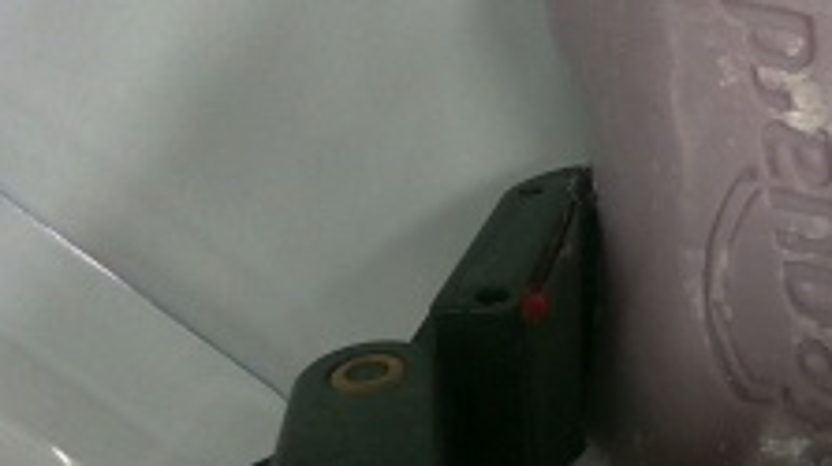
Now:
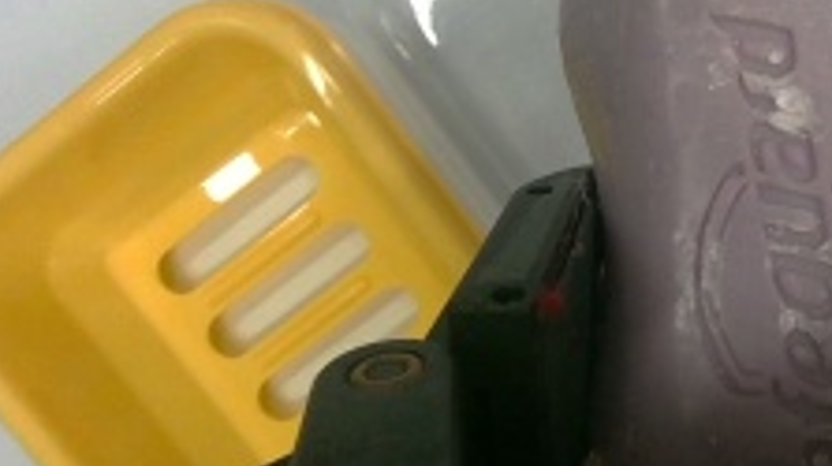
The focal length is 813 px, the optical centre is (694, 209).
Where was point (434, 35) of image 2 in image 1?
out of view
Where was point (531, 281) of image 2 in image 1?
on the gripper
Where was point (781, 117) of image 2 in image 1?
moved
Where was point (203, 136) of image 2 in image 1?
out of view
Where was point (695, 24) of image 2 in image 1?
moved
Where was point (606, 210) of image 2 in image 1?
on the gripper
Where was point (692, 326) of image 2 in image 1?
moved
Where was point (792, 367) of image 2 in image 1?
moved
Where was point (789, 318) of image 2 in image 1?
moved
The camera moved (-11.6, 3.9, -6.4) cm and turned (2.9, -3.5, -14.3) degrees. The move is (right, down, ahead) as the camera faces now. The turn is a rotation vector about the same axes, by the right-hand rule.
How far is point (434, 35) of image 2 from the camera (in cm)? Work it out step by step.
In image 1: out of view, so can't triangulate
Estimated depth ~ 17.6 cm
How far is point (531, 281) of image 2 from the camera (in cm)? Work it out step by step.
In image 1: it moves with the camera, so can't triangulate
Estimated depth ~ 7.5 cm
